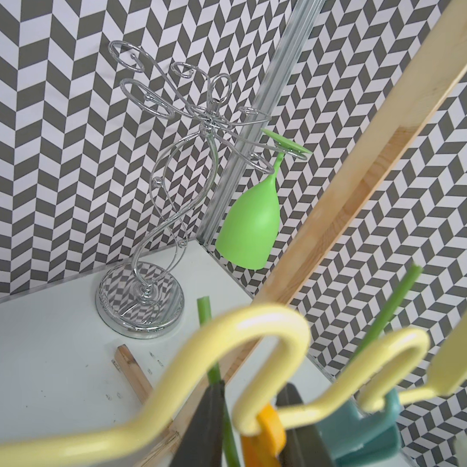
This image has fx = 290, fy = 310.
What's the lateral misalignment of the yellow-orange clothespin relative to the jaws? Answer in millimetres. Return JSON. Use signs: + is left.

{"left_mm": -7}

